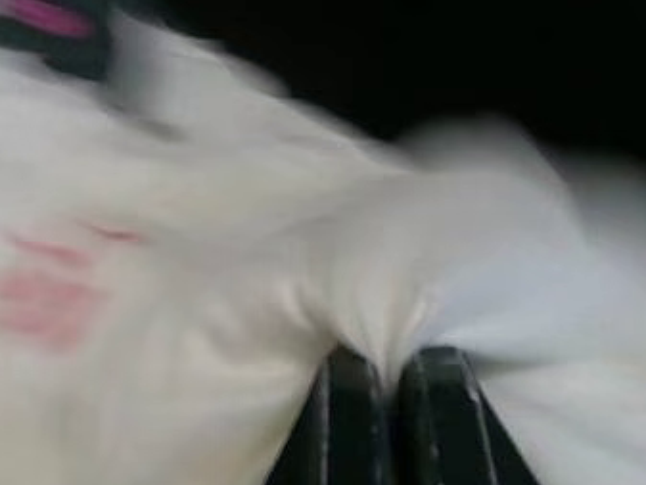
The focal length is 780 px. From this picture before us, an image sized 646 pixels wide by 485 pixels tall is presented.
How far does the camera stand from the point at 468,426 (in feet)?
0.288

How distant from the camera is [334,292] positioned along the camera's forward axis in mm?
108

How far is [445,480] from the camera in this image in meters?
0.080

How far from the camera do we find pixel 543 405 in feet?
0.402

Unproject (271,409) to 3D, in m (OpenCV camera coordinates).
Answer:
(-0.008, 0.025, 0.119)

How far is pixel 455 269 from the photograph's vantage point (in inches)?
4.42

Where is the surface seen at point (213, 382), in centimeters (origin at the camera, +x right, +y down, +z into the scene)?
(-1.8, 2.3, 12.9)

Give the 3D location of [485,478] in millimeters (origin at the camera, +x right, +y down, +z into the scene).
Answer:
(17, 24, 82)

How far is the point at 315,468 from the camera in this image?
0.262 feet

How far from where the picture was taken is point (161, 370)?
14.4 cm

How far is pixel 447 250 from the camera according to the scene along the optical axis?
0.375 ft

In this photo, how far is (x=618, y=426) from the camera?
4.86 inches
